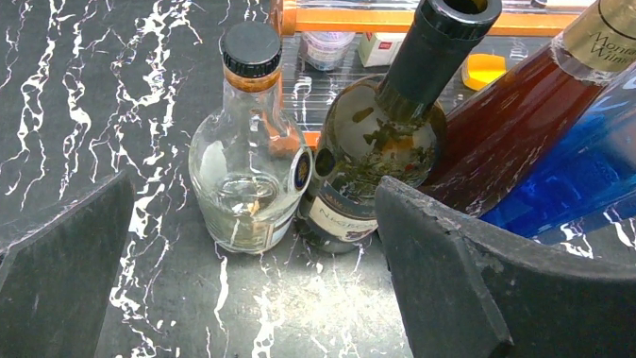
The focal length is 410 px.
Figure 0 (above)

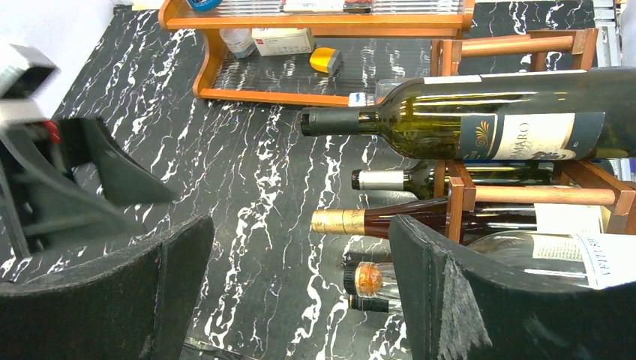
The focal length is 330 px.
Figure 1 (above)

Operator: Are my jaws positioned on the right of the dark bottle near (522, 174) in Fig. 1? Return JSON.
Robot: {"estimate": false}
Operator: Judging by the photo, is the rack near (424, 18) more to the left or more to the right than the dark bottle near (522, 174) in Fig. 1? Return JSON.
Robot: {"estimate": "left"}
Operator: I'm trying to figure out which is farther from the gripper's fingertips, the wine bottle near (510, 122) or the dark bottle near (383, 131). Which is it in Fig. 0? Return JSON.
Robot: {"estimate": "wine bottle"}
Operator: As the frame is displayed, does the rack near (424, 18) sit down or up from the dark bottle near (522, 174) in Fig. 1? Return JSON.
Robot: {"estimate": "up"}
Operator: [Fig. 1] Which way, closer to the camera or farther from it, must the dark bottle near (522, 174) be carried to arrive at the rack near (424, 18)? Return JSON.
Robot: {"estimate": "farther"}
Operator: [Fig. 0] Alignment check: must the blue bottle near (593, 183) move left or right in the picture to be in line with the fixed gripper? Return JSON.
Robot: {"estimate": "left"}
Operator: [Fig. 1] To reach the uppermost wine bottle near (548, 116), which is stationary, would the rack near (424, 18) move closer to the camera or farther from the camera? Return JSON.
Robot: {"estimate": "closer"}
